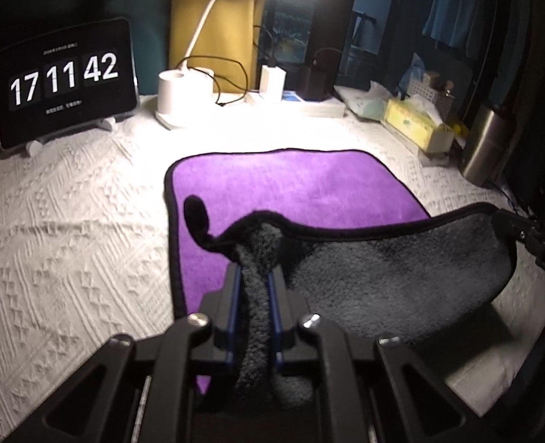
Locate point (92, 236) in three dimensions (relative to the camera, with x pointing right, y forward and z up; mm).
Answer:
(-157, 183, -15)

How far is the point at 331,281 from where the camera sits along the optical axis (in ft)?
0.46

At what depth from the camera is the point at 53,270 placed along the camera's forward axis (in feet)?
0.49

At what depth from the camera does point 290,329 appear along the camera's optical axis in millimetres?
76

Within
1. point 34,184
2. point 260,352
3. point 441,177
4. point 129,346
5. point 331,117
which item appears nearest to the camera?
point 129,346

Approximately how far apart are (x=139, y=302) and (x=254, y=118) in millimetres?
332

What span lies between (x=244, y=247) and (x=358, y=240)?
7.6cm

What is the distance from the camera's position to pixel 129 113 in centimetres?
33.1

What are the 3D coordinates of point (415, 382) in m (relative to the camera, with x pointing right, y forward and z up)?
(0.042, 0.053, -0.046)

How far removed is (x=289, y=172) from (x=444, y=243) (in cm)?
18.8

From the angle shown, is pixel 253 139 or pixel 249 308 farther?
pixel 253 139

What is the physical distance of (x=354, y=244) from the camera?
15.8 cm

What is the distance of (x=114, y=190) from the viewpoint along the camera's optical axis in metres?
0.23

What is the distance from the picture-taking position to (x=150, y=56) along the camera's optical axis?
1.121 feet

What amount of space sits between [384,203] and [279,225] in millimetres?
196

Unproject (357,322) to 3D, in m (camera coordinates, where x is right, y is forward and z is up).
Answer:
(0.047, 0.125, -0.055)

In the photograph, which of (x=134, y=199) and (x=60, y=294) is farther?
(x=134, y=199)

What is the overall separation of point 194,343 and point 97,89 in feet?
1.32

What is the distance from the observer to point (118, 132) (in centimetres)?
30.3

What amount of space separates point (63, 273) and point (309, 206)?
0.24m

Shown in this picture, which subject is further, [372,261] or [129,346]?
[372,261]

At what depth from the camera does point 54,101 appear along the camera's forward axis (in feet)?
0.79

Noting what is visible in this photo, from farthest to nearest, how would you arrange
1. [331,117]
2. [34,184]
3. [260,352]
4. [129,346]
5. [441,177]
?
[331,117]
[441,177]
[34,184]
[260,352]
[129,346]
